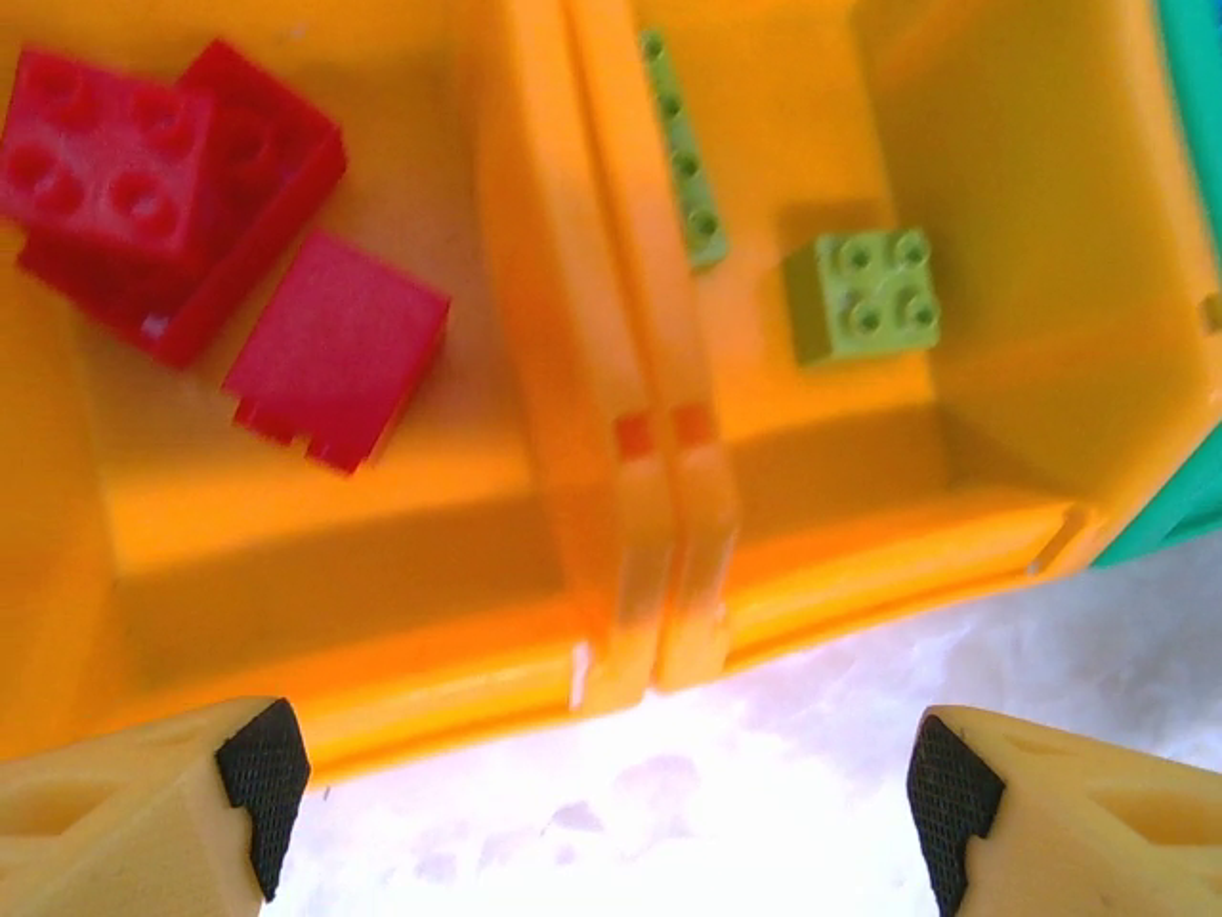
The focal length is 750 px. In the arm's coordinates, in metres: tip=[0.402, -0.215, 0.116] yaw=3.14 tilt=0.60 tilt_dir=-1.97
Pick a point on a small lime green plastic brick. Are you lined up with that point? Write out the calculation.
Small lime green plastic brick: at (863, 300)
Spot straight below the gripper: (529, 665)
Offset right in the image ≈ 0.088 m
Offset up in the image ≈ 0.086 m
Image right, in the arm's axes = (cos(yaw), sin(yaw)) = (cos(3.14), sin(3.14)) = (-1.000, 0.002)
Image up, in the arm's axes = (-sin(yaw), cos(yaw)) = (-0.002, -1.000)
Move = offset right × image right + offset up × image up = 0.088 × (-1.000, 0.002) + 0.086 × (-0.002, -1.000) = (-0.088, -0.086) m
Target = tip + move = (0.402, -0.215) + (-0.088, -0.086) = (0.314, -0.301) m
Distance to move = √((-0.088)² + (-0.086)²) = 0.123 m
Lined up (within 0.02 m)? 0.123 ≥ 0.02, so no
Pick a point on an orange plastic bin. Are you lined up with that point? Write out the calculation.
Orange plastic bin: at (974, 467)
Spot straight below the gripper: (529, 665)
Offset right in the image ≈ 0.129 m
Offset up in the image ≈ 0.045 m
Image right, in the arm's axes = (cos(yaw), sin(yaw)) = (cos(3.14), sin(3.14)) = (-1.000, 0.002)
Image up, in the arm's axes = (-sin(yaw), cos(yaw)) = (-0.002, -1.000)
Move = offset right × image right + offset up × image up = 0.129 × (-1.000, 0.002) + 0.045 × (-0.002, -1.000) = (-0.129, -0.045) m
Target = tip + move = (0.402, -0.215) + (-0.129, -0.045) = (0.273, -0.260) m
Distance to move = √((-0.129)² + (-0.045)²) = 0.137 m
Lined up (within 0.02 m)? 0.137 ≥ 0.02, so no
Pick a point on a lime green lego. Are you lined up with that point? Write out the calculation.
Lime green lego: at (701, 220)
Spot straight below the gripper: (529, 665)
Offset right in the image ≈ 0.047 m
Offset up in the image ≈ 0.107 m
Image right, in the arm's axes = (cos(yaw), sin(yaw)) = (cos(3.14), sin(3.14)) = (-1.000, 0.002)
Image up, in the arm's axes = (-sin(yaw), cos(yaw)) = (-0.002, -1.000)
Move = offset right × image right + offset up × image up = 0.047 × (-1.000, 0.002) + 0.107 × (-0.002, -1.000) = (-0.047, -0.107) m
Target = tip + move = (0.402, -0.215) + (-0.047, -0.107) = (0.355, -0.322) m
Distance to move = √((-0.047)² + (-0.107)²) = 0.117 m
Lined up (within 0.02 m)? 0.117 ≥ 0.02, so no
